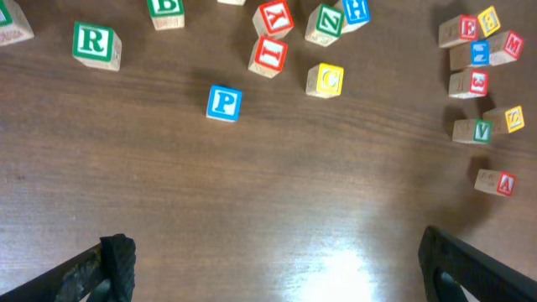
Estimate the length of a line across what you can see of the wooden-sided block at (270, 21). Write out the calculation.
Physical size ~ 3.9 cm
Edge pixels: (255, 26), (290, 15)
Apparent size = sqrt((290 - 255)**2 + (26 - 15)**2) = 37 px
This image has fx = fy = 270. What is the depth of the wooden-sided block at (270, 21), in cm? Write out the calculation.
Distance = focal length * physical size / apparent size = 270 * 3.9 / 37 = 28.5 cm
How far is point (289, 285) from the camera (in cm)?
33.1
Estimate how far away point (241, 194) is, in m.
0.309
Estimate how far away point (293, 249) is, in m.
0.330
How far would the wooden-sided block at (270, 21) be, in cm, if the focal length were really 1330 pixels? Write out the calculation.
Distance = focal length * physical size / apparent size = 1330 * 3.9 / 37 = 140.2 cm
